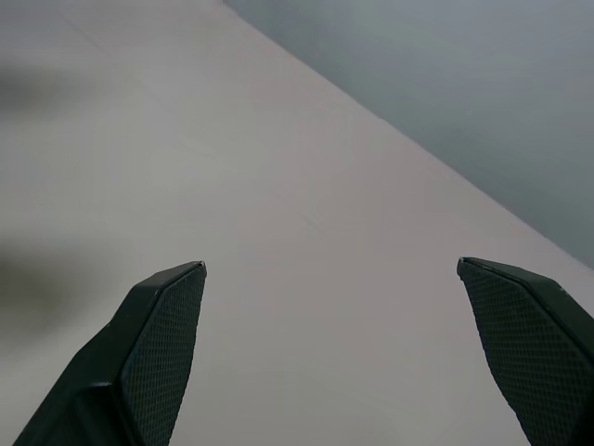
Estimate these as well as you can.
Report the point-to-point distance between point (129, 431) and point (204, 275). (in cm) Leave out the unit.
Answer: 4.8
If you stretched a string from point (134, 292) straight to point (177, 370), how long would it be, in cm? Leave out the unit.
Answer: 2.0
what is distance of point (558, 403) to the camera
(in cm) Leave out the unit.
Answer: 6.5
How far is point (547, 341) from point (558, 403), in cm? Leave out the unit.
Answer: 1.1
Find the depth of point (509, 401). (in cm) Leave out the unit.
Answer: 8.0
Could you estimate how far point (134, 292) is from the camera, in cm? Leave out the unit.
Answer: 7.6
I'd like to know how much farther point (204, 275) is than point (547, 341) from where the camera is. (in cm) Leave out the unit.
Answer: 3.7
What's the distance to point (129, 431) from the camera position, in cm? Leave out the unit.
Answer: 6.1
